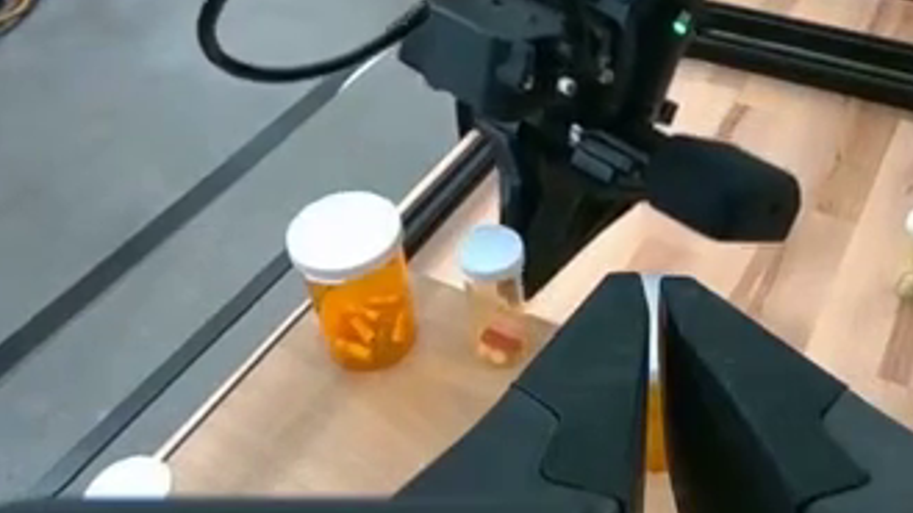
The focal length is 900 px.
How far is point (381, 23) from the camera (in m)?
2.553
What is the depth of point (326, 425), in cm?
36.2
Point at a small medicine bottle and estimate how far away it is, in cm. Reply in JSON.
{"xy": [345, 234], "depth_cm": 35.4}
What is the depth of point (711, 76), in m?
0.794
